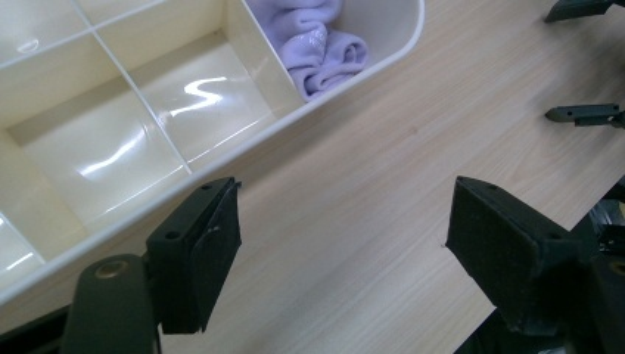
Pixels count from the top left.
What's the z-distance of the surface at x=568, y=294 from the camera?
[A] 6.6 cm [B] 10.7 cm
[A]
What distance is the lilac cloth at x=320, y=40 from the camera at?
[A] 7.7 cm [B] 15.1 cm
[B]
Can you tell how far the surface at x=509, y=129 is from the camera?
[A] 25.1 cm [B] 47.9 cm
[A]
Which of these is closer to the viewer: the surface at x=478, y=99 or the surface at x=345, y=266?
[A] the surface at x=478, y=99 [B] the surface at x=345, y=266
[B]
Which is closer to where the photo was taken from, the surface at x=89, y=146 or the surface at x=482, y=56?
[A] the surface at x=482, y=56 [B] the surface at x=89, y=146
[B]
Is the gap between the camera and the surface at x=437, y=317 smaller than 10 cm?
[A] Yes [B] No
[B]
